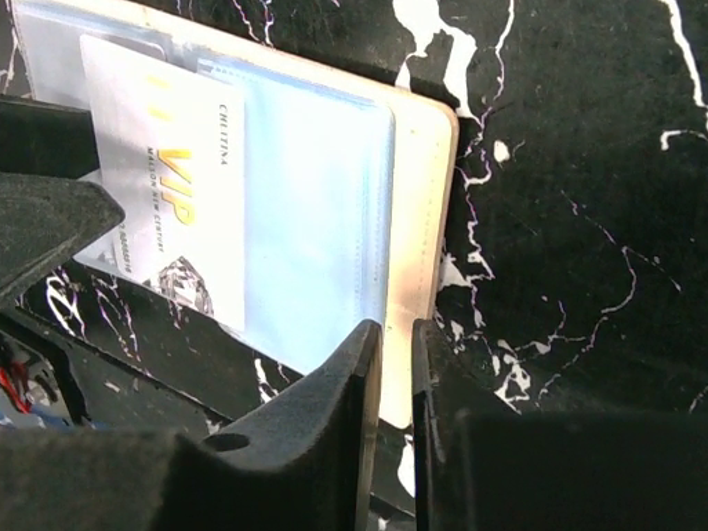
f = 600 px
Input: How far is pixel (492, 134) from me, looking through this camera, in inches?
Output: 5.1 in
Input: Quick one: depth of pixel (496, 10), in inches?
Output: 4.6 in
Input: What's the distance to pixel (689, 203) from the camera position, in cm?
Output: 11.0 cm
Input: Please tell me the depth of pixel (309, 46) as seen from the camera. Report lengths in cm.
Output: 14.7 cm
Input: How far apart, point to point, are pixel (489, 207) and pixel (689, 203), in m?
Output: 0.044 m
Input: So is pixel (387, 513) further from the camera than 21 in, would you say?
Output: no
